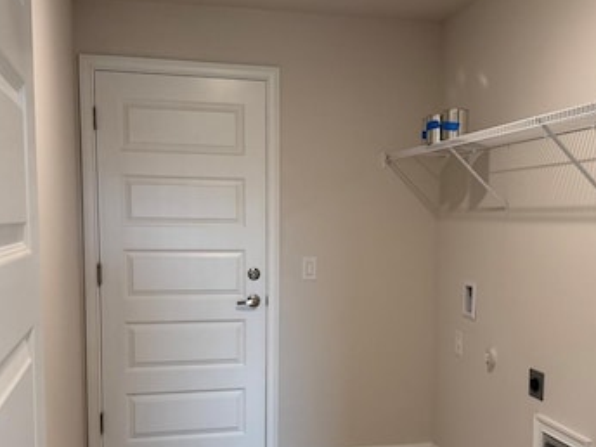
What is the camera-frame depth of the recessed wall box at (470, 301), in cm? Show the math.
Edge pixels: (469, 283), (469, 318)
Real span across the line of sight ≈ 17.6 cm
Apparent span = 318 - 283 = 35 px
Focal length ≈ 730 px
Distance = focal length × real span / apparent span = 730 × 17.6 / 35 = 367.1 cm
